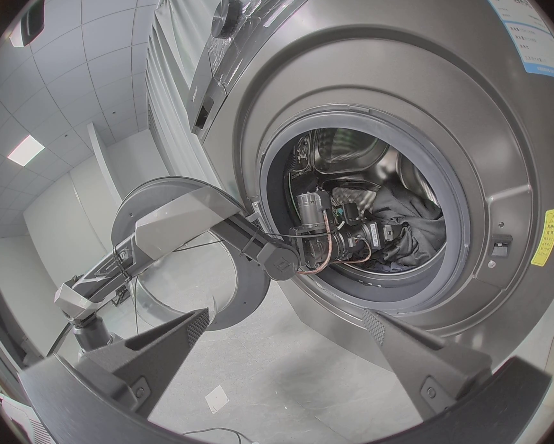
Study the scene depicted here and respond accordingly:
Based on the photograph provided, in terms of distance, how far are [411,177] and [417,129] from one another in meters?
0.301

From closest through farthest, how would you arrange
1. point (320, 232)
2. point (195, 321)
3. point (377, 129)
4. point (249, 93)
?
point (195, 321)
point (377, 129)
point (249, 93)
point (320, 232)

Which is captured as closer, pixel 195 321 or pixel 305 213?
pixel 195 321

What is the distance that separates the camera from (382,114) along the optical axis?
0.362ft

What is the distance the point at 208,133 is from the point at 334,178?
0.383m

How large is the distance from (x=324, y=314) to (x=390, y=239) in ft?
0.878

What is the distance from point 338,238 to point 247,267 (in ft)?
0.728

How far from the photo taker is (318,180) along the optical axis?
554 mm

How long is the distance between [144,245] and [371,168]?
0.510 meters

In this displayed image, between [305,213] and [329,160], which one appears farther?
[329,160]

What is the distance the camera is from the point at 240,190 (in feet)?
1.198

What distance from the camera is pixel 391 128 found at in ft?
0.358

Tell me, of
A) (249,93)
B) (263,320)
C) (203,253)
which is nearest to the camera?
(249,93)

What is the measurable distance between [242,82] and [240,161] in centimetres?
15.1

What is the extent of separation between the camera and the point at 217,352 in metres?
0.630

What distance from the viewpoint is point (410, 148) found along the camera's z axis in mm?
106

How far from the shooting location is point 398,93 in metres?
0.092

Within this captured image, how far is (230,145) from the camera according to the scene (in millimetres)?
299

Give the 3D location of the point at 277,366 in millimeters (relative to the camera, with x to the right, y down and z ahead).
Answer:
(0, 520, 479)

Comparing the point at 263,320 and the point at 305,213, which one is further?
the point at 263,320

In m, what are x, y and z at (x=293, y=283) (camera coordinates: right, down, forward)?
(0.045, 0.168, 0.436)

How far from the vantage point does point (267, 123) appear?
0.214 meters

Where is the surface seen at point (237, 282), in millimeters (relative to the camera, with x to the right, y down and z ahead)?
(-98, 147, 387)
